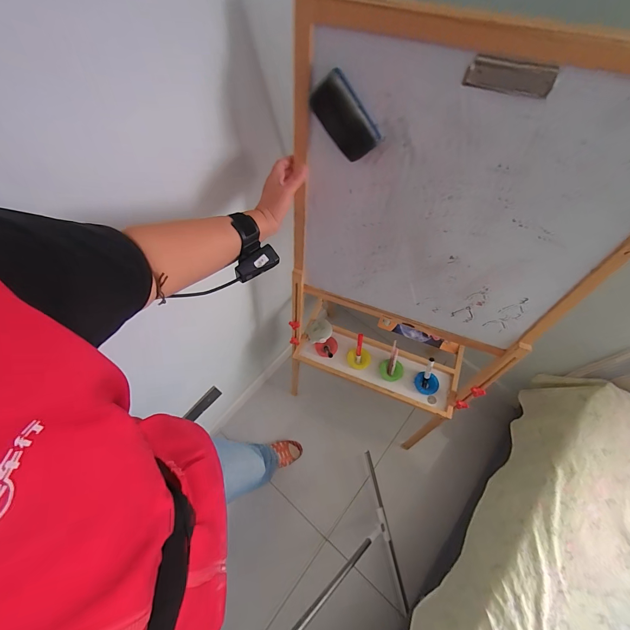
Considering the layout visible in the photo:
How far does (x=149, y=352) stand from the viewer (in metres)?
0.717

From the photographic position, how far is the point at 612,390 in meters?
0.869

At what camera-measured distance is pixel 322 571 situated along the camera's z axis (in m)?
1.058

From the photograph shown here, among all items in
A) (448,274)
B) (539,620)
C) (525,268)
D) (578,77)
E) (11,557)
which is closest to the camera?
(11,557)

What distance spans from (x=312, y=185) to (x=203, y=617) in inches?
24.90

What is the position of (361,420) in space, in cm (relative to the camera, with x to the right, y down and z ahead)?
(20.9, 47.9, 139.0)

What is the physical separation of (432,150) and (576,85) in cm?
15.6

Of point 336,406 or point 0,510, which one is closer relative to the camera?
point 0,510

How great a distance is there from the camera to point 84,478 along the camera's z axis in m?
0.208

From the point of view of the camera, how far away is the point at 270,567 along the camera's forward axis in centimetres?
111.7

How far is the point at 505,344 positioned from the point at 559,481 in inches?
16.11

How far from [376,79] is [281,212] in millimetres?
218

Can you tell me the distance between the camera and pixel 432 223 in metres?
0.528

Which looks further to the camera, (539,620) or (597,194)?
(539,620)

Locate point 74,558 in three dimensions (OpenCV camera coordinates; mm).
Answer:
(-146, 148, 187)

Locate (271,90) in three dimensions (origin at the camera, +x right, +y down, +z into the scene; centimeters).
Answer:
(-6.7, -34.8, 47.8)

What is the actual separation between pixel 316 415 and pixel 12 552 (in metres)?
1.359

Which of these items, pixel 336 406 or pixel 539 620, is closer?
pixel 539 620

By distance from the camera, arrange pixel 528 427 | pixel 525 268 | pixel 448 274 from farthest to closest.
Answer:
pixel 528 427, pixel 448 274, pixel 525 268

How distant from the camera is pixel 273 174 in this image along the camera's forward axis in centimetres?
50.6

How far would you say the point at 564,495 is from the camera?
753mm

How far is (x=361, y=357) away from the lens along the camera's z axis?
93.5 centimetres

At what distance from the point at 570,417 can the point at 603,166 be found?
786 mm
